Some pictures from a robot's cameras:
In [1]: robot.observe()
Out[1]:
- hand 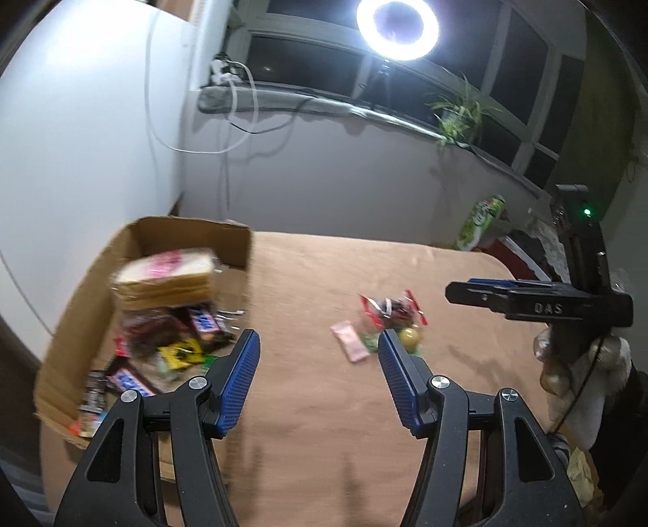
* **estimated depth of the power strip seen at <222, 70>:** 22.8 inches
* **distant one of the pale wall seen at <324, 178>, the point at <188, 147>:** the pale wall seen at <324, 178>
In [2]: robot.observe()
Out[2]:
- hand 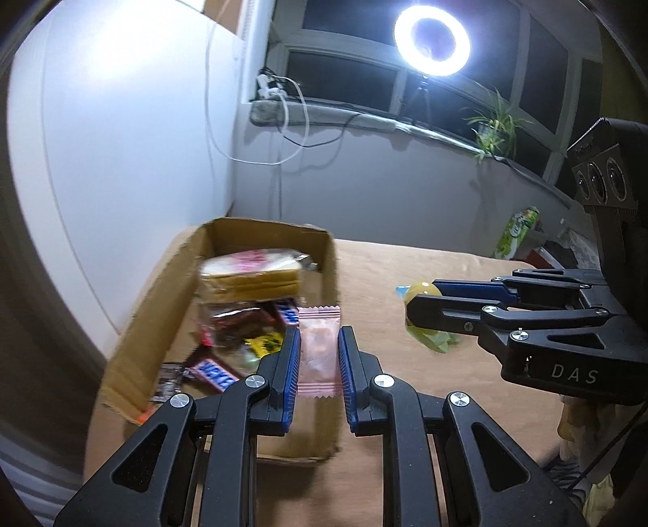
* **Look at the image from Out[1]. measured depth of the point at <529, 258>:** 30.9 inches
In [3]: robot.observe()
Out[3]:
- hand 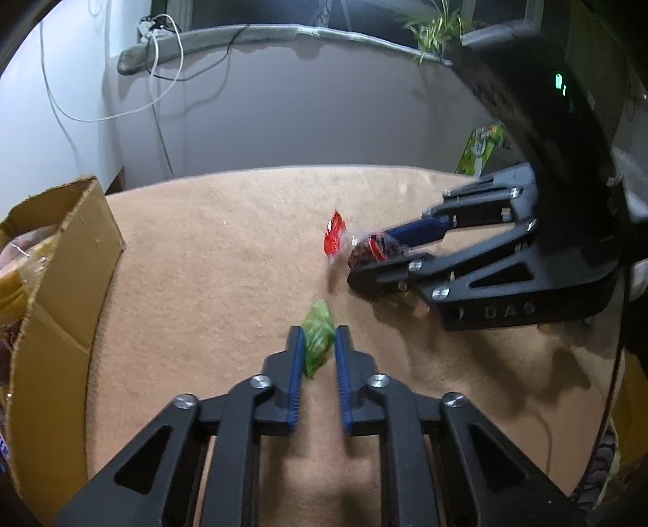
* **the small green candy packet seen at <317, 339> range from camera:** 4.6 inches
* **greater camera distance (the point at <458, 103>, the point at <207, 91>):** the point at <458, 103>
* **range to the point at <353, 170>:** 10.3 inches
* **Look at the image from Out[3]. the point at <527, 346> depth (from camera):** 5.5 inches
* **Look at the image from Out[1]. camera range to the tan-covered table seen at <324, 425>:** 7.4 inches
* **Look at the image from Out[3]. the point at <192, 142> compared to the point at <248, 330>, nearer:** the point at <248, 330>
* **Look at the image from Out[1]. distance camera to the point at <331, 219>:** 33.3 inches
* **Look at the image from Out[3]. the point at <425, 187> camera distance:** 10.4 inches
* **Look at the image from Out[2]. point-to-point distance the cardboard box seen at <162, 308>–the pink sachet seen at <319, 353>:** 7.0 inches
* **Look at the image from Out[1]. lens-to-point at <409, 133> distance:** 26.2 inches
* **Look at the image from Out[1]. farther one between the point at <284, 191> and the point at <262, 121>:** the point at <284, 191>
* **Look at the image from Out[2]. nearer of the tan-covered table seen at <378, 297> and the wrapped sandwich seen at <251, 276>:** the wrapped sandwich
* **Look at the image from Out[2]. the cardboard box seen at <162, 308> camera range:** 8.1 inches
